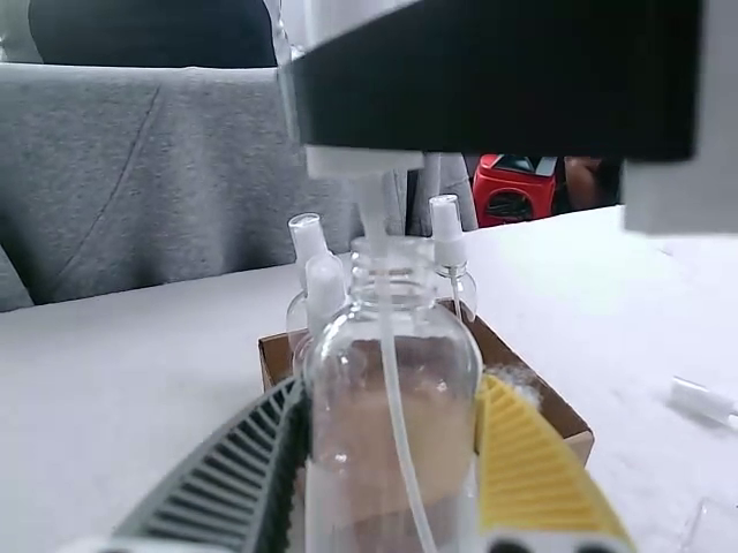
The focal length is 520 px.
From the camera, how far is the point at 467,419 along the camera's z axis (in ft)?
0.379

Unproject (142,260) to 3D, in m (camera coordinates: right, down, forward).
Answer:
(-0.222, -0.017, 0.508)

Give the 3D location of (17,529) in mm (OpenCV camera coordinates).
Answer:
(-200, 143, 292)

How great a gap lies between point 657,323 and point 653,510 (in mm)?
204

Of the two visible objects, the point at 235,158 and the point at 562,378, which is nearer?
the point at 562,378

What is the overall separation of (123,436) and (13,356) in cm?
14.8

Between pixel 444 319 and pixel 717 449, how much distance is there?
0.321 metres

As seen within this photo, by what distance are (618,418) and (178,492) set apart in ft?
1.151

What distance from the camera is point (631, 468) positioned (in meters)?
0.327

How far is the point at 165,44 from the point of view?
789 mm

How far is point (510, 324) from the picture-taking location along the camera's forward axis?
1.495ft

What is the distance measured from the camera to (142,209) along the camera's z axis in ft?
1.574

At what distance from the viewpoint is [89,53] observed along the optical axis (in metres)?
0.765

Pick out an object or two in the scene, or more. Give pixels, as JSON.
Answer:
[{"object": "clear bottle", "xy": [392, 393]}]

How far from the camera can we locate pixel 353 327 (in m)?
0.114

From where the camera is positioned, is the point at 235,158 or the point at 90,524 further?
the point at 235,158

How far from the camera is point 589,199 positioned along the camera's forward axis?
1.531 m
